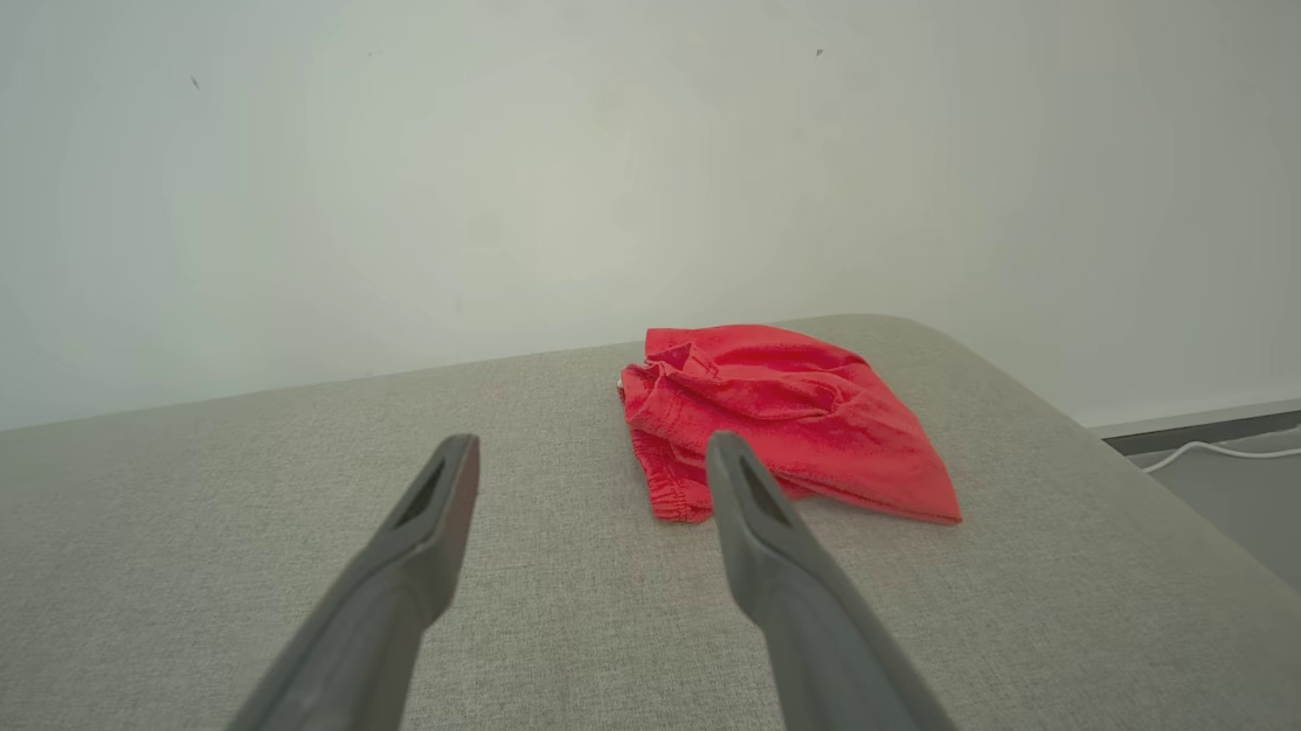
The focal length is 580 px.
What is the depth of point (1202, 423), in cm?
76.3
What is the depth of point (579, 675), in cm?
21.7
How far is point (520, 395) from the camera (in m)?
0.401
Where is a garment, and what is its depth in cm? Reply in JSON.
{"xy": [759, 382], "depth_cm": 28.2}
